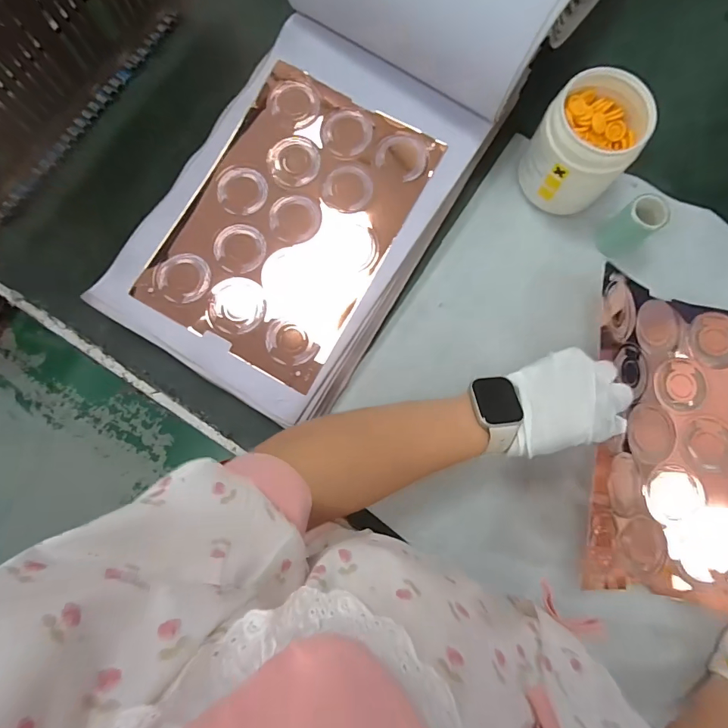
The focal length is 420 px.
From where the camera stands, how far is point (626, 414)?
43.1 cm

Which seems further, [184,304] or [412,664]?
[184,304]

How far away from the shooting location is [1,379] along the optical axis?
4.010 feet

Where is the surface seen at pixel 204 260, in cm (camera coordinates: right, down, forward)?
(-16.5, -10.7, 43.7)

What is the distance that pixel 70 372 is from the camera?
1224mm

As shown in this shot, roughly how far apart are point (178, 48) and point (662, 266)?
61.8 centimetres

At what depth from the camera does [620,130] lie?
421mm

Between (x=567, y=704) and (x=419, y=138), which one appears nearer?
(x=567, y=704)

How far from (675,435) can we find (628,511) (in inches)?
3.76

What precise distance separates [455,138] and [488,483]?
363 millimetres

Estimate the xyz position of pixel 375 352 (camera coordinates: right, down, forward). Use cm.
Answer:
(1.3, -1.3, 45.4)

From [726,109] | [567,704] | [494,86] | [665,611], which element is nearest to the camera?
[567,704]

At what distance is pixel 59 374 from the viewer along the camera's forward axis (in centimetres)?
122.4

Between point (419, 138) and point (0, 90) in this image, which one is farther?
point (0, 90)

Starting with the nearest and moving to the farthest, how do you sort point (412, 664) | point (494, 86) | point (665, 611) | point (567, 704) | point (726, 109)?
point (412, 664)
point (567, 704)
point (665, 611)
point (494, 86)
point (726, 109)

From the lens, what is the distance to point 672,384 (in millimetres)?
443

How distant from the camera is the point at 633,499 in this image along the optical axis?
0.419 metres

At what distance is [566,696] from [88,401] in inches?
53.29

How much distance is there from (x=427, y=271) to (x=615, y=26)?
40.1 centimetres

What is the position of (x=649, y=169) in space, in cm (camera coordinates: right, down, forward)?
(34.3, -23.3, 50.5)

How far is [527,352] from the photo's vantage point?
0.442 m

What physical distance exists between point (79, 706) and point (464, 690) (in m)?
0.132

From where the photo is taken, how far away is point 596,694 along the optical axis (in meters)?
0.209
